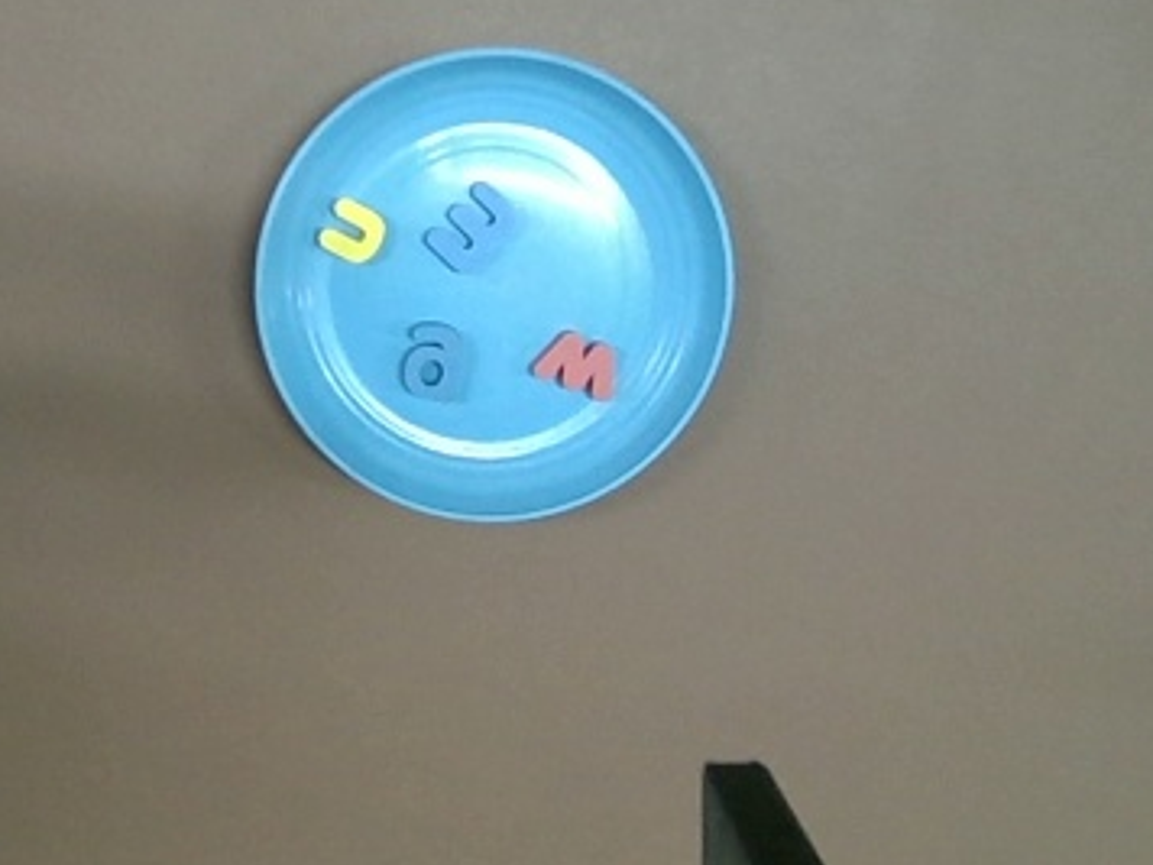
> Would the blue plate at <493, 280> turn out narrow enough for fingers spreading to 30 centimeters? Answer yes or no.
Yes
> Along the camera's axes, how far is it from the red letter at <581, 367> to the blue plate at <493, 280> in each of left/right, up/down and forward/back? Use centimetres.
Left: 3.8 centimeters / up: 3.7 centimeters / back: 0.4 centimeters
